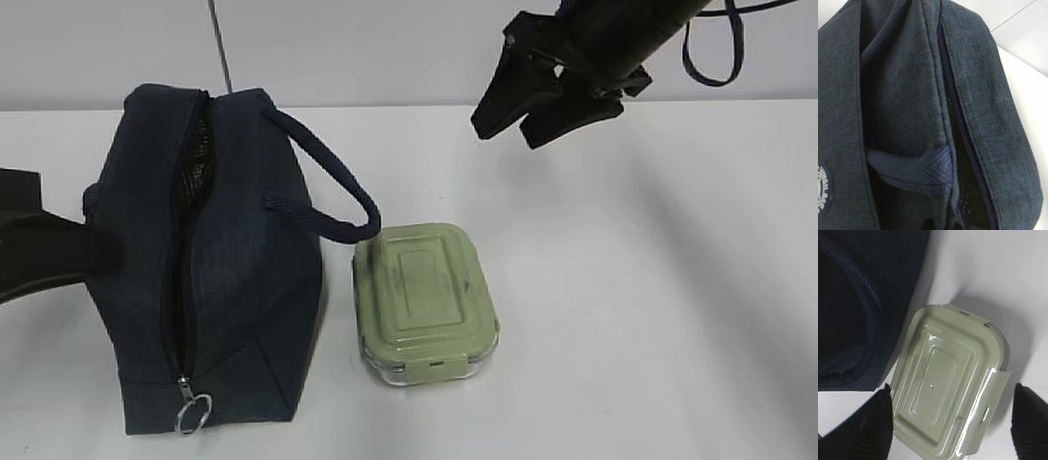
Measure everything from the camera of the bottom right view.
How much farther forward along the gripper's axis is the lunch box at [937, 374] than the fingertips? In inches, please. 5 inches.
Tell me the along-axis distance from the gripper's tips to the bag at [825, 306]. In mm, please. 121 millimetres.
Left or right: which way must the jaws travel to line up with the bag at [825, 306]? Left.
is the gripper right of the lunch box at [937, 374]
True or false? True.
